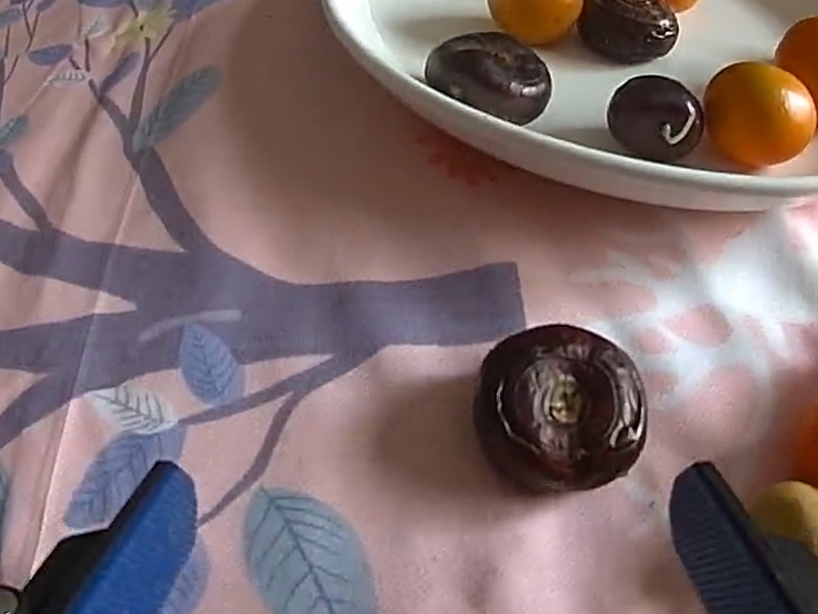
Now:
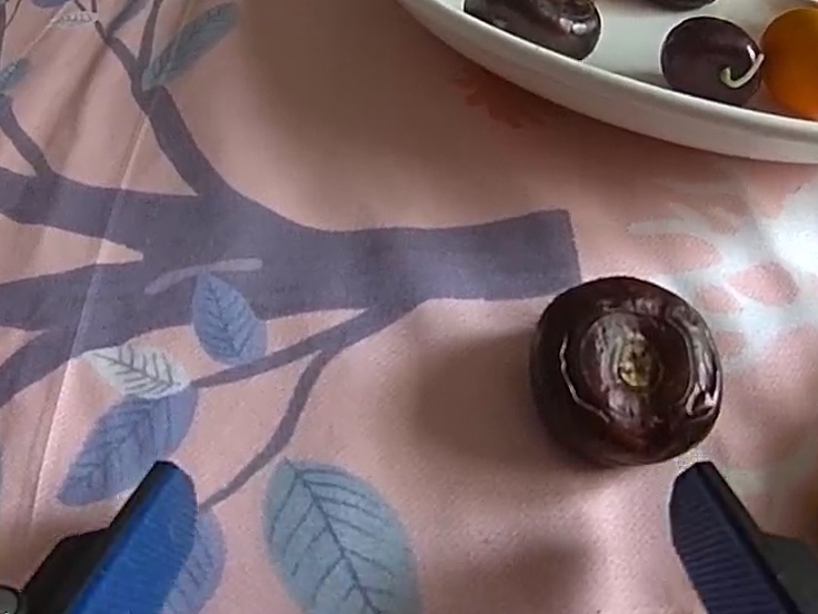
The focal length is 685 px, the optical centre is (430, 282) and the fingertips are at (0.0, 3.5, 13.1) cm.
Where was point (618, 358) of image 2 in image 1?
[549, 397]
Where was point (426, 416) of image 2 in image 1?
[383, 449]
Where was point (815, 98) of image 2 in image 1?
[755, 148]
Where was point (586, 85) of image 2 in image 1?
[530, 148]
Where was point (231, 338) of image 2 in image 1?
[214, 381]
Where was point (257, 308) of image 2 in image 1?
[237, 354]
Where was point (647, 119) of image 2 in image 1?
[589, 177]
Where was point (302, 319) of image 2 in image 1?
[277, 364]
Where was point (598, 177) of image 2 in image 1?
[546, 229]
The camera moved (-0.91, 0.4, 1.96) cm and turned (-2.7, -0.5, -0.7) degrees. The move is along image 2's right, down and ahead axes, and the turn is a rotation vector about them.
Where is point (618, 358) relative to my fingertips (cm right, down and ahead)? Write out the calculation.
In image 1: (549, 397)
Lens distortion: small
Corrected for the turn = (549, 397) rotated by (2.7, 0.5, 0.7) degrees = (553, 366)
Shift in x = 553 - 618 = -65 px
Pixels from centre = 553 - 430 = 123 px
Depth = (focal length * move right - pixels from centre * move ahead) / shift = (685 * (-0.91) - 123 * 1.96) / (-65) = (-623.35 - 241.08) / (-65) = -864.43 / (-65) = 13.3 cm
Right of the camera ~ 3.8 cm
Down from the camera ~ 1.5 cm
Offset = (right, down, depth) - fingertips = (3.8, 1.5, 13.3) - (0.0, 3.5, 13.1) = (3.8, -2.0, 0.2) cm
Would closing now pinch that exact spot? no
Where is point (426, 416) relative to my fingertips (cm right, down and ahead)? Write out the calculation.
In image 1: (383, 449)
Lens distortion: small
Corrected for the turn = (383, 449) rotated by (2.7, 0.5, 0.7) degrees = (388, 415)
Shift in x = 388 - 426 = -38 px
Pixels from centre = 388 - 430 = -42 px
Depth = (focal length * move right - pixels from centre * move ahead) / shift = (685 * (-0.91) - (-42) * 1.96) / (-38) = (-623.35 - (-82.32)) / (-38) = -541.03 / (-38) = 14.2 cm
Right of the camera = (x - centre x) * depth / focal length = (426 - 430) * 14.2 / 685 = -0.1 cm
Down from the camera = (y - centre y) * depth / focal length = (416 - 282) * 14.2 / 685 = 2.8 cm
Offset = (right, down, depth) - fingertips = (-0.1, 2.8, 14.2) - (0.0, 3.5, 13.1) = (-0.1, -0.7, 1.1) cm
Would closing now pinch that exact spot? maybe
